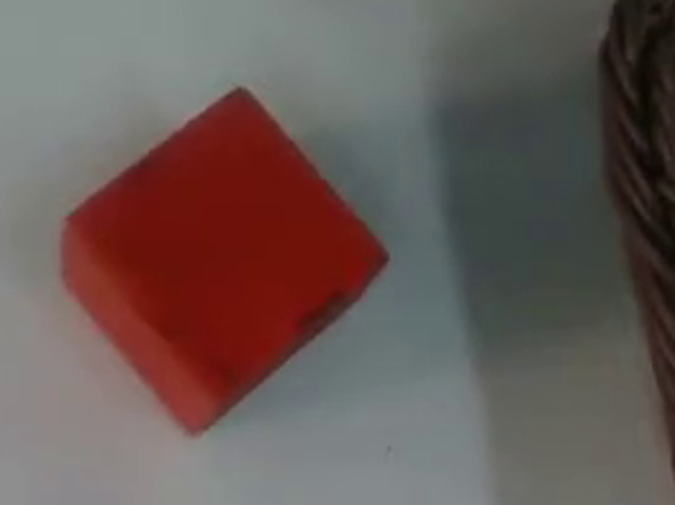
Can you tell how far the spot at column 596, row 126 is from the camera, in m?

The depth is 0.400 meters.

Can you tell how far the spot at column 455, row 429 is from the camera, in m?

The depth is 0.370 meters.

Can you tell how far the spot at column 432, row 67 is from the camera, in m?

The depth is 0.397 meters.

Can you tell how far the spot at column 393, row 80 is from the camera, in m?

The depth is 0.394 meters.

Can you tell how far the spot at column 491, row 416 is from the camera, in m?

The depth is 0.373 meters.

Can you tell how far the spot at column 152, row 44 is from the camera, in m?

The depth is 0.385 meters.

